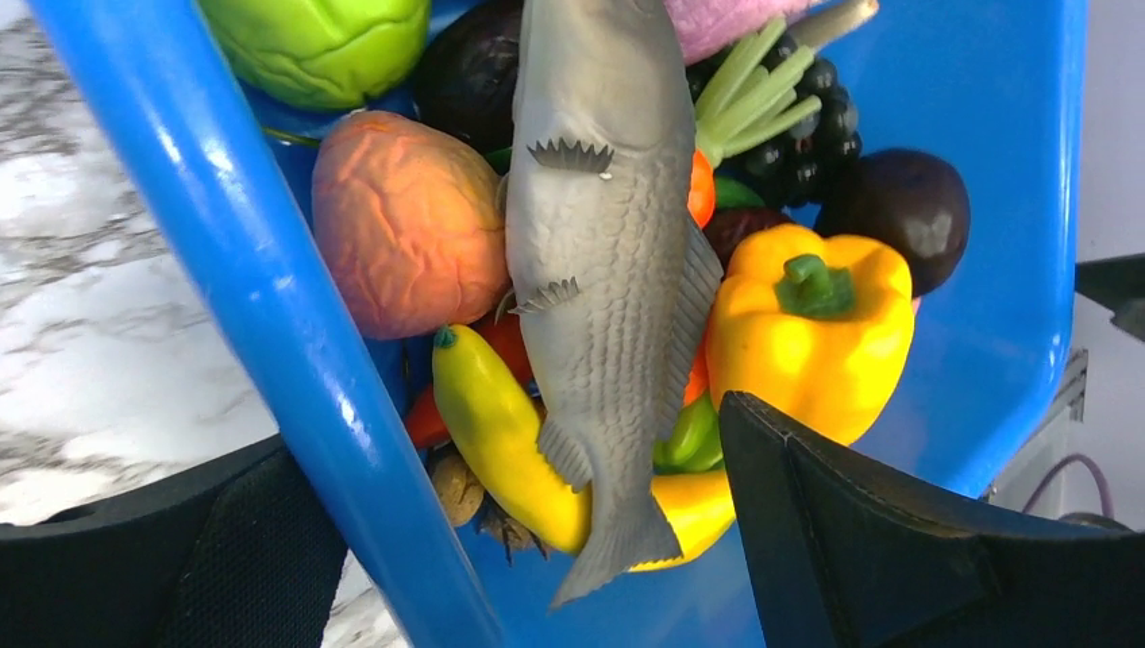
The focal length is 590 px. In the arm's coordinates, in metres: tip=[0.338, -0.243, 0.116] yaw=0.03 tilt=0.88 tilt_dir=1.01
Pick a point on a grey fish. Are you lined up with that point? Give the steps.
Grey fish: at (613, 263)
Going straight down, the gripper lands at: (504, 382)
Offset right in the picture ≈ 0.020 m
Offset up in the picture ≈ 0.035 m
Picture right, in the arm's axes = (cos(yaw), sin(yaw)) = (cos(0.03), sin(0.03)) = (1.000, 0.030)
Picture up, in the arm's axes = (-sin(yaw), cos(yaw)) = (-0.030, 1.000)
Move = offset right × picture right + offset up × picture up = 0.020 × (1.000, 0.030) + 0.035 × (-0.030, 1.000) = (0.019, 0.036) m
New position = tip + move = (0.338, -0.243) + (0.019, 0.036) = (0.357, -0.207) m
Distance to move = √(0.019² + 0.036²) = 0.041 m
Lined up (within 0.02 m)? 0.041 ≥ 0.02, so no
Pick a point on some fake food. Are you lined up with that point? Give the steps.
Fake food: at (813, 313)
Going straight down, the gripper lands at: (504, 382)
Offset right in the picture ≈ 0.101 m
Offset up in the picture ≈ 0.015 m
Picture right, in the arm's axes = (cos(yaw), sin(yaw)) = (cos(0.03), sin(0.03)) = (1.000, 0.030)
Picture up, in the arm's axes = (-sin(yaw), cos(yaw)) = (-0.030, 1.000)
Move = offset right × picture right + offset up × picture up = 0.101 × (1.000, 0.030) + 0.015 × (-0.030, 1.000) = (0.101, 0.018) m
New position = tip + move = (0.338, -0.243) + (0.101, 0.018) = (0.439, -0.225) m
Distance to move = √(0.101² + 0.018²) = 0.103 m
Lined up (within 0.02 m)? 0.103 ≥ 0.02, so no
